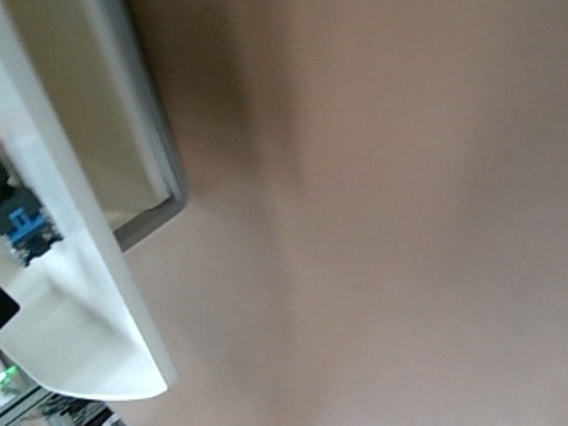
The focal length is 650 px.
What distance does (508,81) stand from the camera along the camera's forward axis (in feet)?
0.973

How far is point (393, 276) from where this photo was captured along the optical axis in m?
0.444

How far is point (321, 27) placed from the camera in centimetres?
37.0

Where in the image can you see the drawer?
[76, 289]

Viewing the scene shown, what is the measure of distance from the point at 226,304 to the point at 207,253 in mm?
70

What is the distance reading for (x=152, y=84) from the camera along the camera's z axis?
54.7 centimetres

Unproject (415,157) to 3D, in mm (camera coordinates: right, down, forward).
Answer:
(75, -31, 367)

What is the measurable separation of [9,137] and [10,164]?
0.115ft

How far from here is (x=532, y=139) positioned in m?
0.303

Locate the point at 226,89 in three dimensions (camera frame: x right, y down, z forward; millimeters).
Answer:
(-40, -87, 474)

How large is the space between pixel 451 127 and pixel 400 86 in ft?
0.119

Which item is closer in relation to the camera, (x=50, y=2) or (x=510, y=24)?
(x=510, y=24)

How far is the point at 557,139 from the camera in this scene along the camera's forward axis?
293mm

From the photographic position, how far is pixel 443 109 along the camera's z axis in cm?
33.5

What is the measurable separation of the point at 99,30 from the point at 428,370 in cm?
35.7

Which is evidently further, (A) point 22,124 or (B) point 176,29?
(B) point 176,29

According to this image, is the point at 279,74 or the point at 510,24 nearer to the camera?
the point at 510,24

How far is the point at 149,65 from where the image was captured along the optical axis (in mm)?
534
